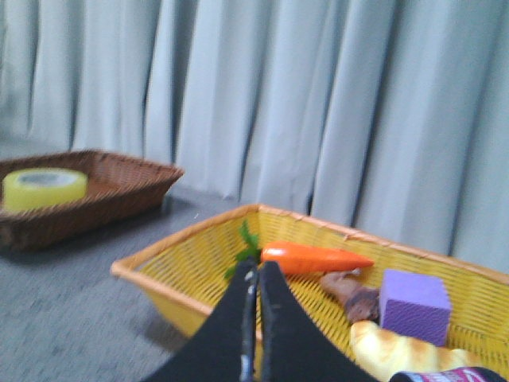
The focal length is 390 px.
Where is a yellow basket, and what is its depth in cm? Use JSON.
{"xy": [192, 263], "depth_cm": 45.1}
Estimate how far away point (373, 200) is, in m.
0.694
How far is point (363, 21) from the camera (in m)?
0.619
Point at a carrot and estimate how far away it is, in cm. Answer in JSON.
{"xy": [314, 258], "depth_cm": 49.1}
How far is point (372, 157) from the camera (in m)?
0.688
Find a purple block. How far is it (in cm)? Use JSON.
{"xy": [413, 304], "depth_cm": 37.4}
